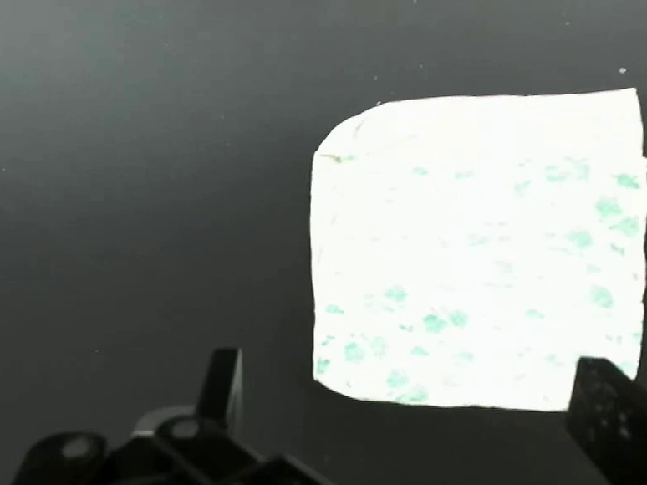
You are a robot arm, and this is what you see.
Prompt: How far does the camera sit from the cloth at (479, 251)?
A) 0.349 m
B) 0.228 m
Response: A

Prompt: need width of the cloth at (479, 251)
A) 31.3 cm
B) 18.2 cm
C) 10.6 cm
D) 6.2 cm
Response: B

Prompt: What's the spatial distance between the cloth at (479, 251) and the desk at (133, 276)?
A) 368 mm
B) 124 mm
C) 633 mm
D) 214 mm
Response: D

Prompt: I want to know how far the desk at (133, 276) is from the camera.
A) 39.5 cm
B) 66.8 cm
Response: A

